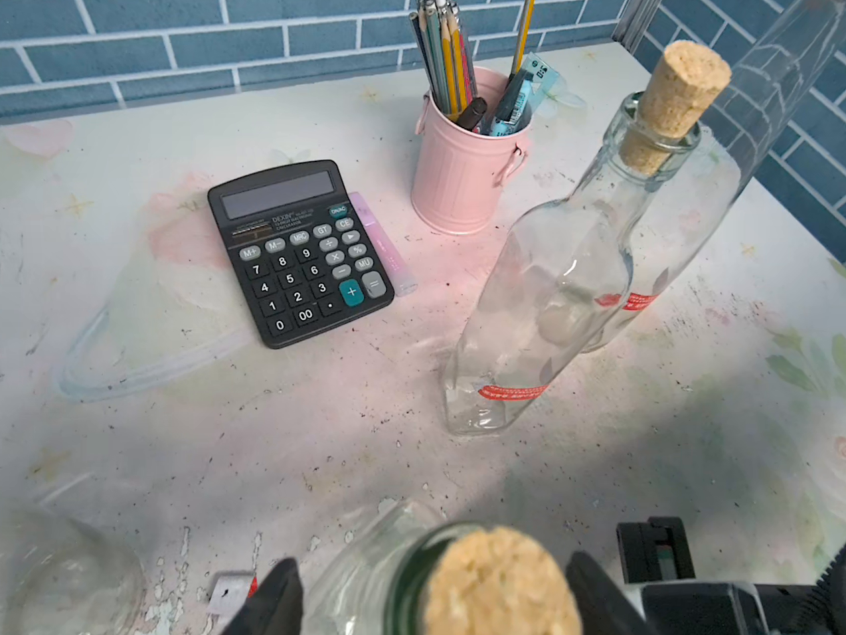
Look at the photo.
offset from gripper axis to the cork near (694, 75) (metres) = right by 0.081, then up by 0.086
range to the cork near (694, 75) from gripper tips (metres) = 0.149
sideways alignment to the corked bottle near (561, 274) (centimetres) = right by 5.8
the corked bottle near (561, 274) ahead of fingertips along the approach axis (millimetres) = 125
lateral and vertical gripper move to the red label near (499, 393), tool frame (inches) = right by 1.6, then down by 3.4
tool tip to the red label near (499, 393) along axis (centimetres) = 16.8
